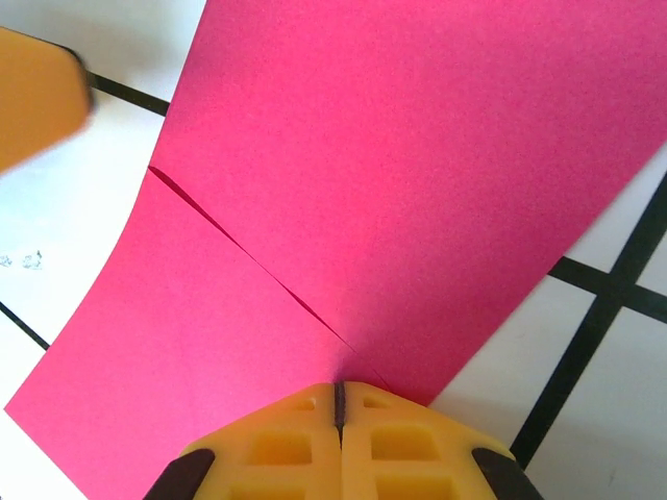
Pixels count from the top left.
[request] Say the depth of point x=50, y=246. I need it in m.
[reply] Depth: 0.142 m.
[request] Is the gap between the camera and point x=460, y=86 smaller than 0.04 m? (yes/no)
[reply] No.
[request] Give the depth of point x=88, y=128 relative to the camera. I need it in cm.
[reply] Estimated at 12.3 cm.
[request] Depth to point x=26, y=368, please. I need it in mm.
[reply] Close to 163 mm.
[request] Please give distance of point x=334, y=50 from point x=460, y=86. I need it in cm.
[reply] 2.7 cm or so.
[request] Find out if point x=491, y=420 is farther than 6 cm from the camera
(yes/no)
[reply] Yes.
